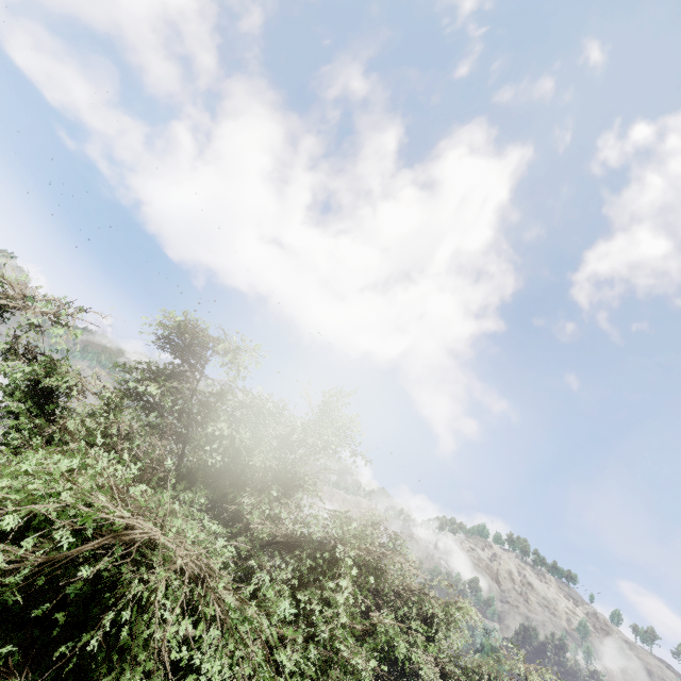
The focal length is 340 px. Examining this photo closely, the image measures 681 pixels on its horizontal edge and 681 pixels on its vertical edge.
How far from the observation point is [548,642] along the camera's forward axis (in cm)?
6212

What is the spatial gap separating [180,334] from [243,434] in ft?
5.03

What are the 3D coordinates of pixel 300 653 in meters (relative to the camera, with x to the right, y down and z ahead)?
(-0.40, 3.18, 3.45)

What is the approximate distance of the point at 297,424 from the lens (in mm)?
4973

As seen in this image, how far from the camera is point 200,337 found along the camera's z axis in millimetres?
4574

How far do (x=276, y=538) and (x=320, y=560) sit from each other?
1.04 m

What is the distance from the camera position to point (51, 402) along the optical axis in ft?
13.9

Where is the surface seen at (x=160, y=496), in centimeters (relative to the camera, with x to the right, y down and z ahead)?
(-135, 116, 254)

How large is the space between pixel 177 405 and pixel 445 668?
8.97 meters

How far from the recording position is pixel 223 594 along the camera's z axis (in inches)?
85.4

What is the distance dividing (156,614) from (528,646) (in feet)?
299

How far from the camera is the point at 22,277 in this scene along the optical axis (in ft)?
13.7

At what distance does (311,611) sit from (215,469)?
2.67 meters

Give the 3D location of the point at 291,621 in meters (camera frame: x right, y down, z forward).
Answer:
(-0.68, 3.89, 4.71)

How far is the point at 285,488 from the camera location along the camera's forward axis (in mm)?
5496

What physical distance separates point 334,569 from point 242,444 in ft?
6.46

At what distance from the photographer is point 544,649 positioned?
6172 centimetres

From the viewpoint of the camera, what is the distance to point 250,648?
196 cm
